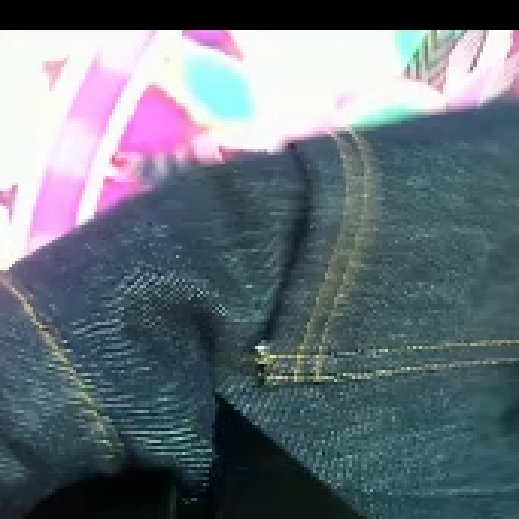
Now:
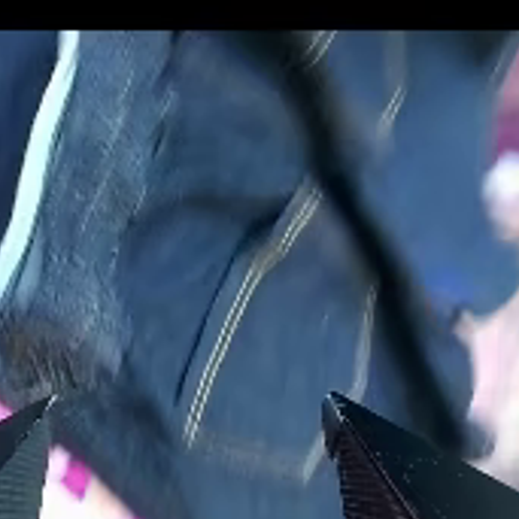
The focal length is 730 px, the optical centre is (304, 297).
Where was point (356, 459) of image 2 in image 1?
on the gripper
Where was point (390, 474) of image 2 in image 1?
on the gripper
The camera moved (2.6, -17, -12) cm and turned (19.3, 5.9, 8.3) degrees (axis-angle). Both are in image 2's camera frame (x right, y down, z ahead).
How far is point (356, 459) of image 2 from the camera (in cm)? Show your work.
Match in image 1: it moves with the camera, so can't triangulate
Depth by eye ≈ 14.2 cm
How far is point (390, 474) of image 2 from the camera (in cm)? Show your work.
Match in image 1: it moves with the camera, so can't triangulate
Depth by eye ≈ 12.5 cm
